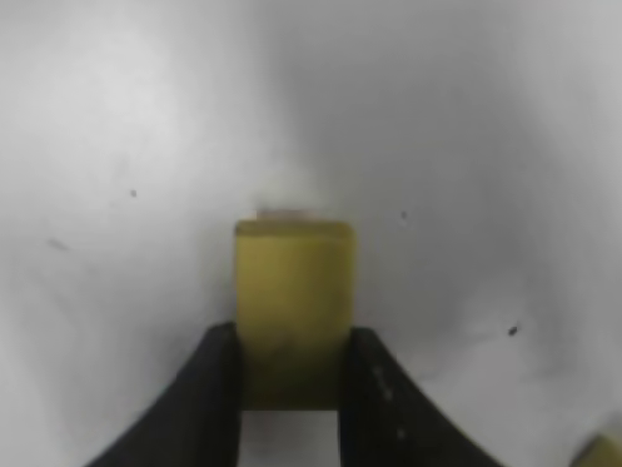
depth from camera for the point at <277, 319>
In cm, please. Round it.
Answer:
It's roughly 12 centimetres from the lens.
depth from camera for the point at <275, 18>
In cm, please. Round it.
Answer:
It's roughly 12 centimetres from the lens.
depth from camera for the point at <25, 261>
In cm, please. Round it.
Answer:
It's roughly 13 centimetres from the lens.
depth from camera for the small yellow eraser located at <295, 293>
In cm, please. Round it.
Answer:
It's roughly 12 centimetres from the lens.
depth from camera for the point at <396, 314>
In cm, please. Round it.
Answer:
It's roughly 14 centimetres from the lens.
